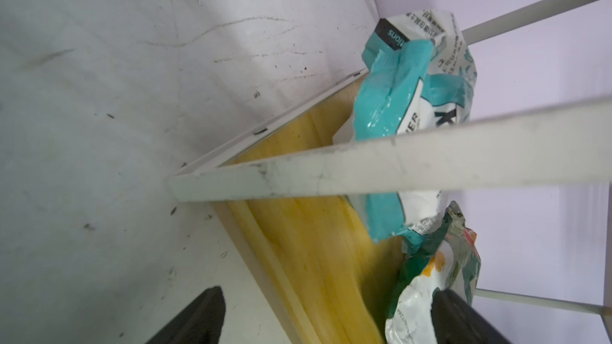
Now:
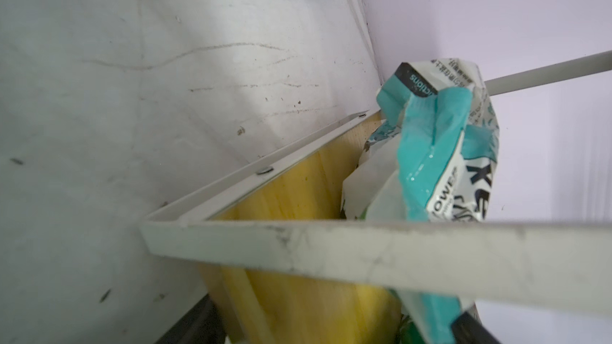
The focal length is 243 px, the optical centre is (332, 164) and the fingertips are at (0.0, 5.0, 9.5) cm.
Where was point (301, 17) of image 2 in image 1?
out of view
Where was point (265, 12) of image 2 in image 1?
out of view
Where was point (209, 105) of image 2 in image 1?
[230, 73]
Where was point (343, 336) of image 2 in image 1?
[343, 266]
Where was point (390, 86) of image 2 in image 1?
[372, 43]
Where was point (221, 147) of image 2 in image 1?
[242, 107]
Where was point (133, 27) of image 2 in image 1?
[168, 13]
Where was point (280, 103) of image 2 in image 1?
[288, 69]
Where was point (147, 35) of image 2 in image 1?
[179, 18]
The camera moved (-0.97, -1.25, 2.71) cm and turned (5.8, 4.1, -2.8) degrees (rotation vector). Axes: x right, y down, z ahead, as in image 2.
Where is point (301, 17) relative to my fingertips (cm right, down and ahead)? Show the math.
Same point in image 1: out of view, so can't triangulate
Depth by eye ≈ 19.9 cm
Right of the camera ≈ -2.6 cm
Down from the camera ≈ -11.3 cm
From the fingertips = (right, down, depth) - fingertips = (-2.6, -11.3, 19.9) - (0.0, 5.0, 9.5) = (-2.6, -16.3, 10.4) cm
Between the fingers? no
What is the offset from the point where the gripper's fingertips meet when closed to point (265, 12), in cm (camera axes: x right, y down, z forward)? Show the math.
Same point in image 1: out of view, so can't triangulate
Depth by eye ≈ 16.1 cm
Right of the camera ≈ -4.5 cm
Down from the camera ≈ -9.5 cm
From the fingertips = (right, down, depth) - fingertips = (-4.5, -9.5, 16.1) - (0.0, 5.0, 9.5) = (-4.5, -14.5, 6.6) cm
Between the fingers? no
